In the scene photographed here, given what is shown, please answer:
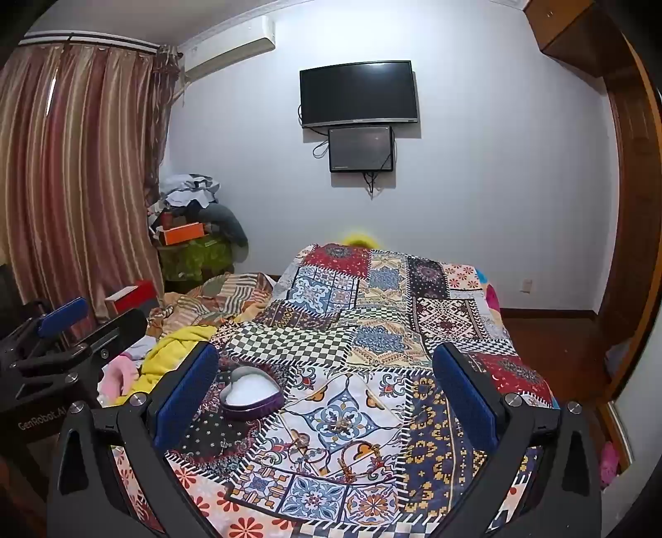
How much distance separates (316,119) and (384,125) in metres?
0.430

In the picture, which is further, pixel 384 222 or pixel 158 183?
pixel 158 183

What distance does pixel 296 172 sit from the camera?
64.19 inches

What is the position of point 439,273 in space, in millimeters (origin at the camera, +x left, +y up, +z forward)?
(-420, 2, 855)

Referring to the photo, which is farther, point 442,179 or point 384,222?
point 384,222

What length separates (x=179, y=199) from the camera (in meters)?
1.537

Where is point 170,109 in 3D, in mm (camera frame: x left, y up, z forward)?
(1391, 1505, 1674)

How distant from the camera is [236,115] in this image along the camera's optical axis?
1.591 m

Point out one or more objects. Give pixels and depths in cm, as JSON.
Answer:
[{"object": "tin", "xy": [250, 395], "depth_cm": 36.3}]

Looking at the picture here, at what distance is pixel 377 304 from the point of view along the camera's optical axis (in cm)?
75.8

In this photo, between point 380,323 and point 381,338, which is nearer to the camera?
point 381,338

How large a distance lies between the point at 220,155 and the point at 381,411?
2.000 m

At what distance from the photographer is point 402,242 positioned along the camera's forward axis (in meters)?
1.591

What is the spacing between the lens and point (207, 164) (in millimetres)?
1789

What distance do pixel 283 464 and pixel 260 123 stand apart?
1.901 meters

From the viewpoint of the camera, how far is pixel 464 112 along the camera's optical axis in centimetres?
116.6

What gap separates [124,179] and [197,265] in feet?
3.053

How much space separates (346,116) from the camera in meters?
1.348
